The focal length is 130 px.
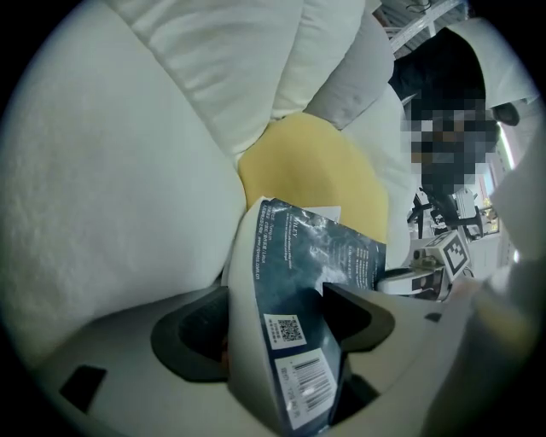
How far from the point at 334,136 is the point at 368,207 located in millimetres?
162

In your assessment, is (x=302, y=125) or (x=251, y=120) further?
(x=302, y=125)

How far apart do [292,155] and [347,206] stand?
0.389ft

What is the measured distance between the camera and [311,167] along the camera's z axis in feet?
0.588

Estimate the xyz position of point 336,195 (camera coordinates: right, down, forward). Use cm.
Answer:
(9.4, -4.0, 18.5)

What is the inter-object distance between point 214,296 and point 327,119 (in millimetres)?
367

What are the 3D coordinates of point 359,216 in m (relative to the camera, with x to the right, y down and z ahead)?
(0.149, -0.009, 0.203)

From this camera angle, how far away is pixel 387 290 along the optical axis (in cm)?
14.9

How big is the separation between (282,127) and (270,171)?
9.1 centimetres

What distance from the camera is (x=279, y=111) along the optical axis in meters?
0.185

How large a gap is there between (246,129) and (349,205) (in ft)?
0.625

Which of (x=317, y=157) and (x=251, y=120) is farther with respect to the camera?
(x=317, y=157)

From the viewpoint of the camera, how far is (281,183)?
0.545 ft

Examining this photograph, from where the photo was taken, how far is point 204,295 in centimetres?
6.1

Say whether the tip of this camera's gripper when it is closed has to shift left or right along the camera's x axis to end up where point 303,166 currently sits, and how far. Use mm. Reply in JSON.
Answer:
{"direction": "right", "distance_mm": 33}

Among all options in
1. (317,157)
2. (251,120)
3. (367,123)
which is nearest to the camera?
(251,120)

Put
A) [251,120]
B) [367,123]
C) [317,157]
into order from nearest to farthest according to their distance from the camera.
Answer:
[251,120]
[317,157]
[367,123]

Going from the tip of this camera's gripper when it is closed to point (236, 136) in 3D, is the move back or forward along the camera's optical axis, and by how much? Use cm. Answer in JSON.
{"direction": "forward", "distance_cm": 3.1}

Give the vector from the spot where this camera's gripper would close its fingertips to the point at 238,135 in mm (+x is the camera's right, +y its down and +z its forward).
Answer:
(-54, -162, 31)

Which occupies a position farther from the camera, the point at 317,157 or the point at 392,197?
the point at 392,197

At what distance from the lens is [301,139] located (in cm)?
18.8

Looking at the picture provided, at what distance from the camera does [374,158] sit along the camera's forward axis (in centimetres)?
27.9

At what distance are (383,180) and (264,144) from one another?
325mm

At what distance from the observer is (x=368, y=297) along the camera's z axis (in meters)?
0.049

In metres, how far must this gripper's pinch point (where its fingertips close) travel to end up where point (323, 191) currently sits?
0.134

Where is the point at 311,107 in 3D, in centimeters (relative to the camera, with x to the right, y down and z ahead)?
(7.9, -24.7, 22.0)

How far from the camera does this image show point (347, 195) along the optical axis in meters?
0.196
